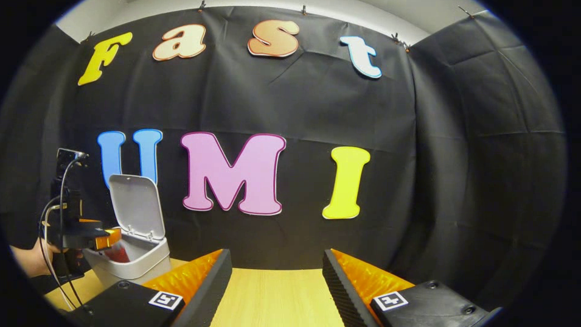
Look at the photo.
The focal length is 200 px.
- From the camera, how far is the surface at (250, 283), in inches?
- From the viewpoint of this photo, the surface at (250, 283) is 23.4 inches away.
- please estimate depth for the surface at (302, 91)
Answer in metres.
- The surface at (302, 91) sits 0.649 metres from the camera.
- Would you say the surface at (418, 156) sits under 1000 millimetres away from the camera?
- yes
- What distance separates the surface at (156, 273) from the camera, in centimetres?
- Relative to the camera, the surface at (156, 273) sits at a depth of 30.6 centimetres.
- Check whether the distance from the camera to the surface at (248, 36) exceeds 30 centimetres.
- yes
